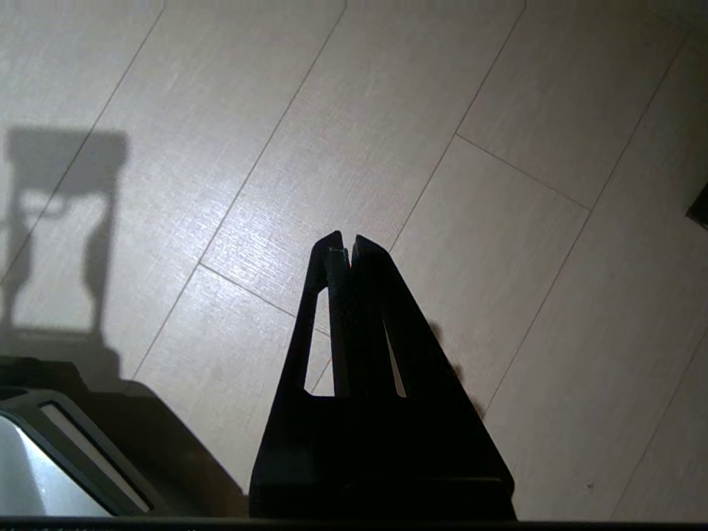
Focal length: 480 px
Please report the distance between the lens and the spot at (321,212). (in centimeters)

58.9 centimeters

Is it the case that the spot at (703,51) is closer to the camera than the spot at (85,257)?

no

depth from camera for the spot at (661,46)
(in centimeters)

64.4 centimeters

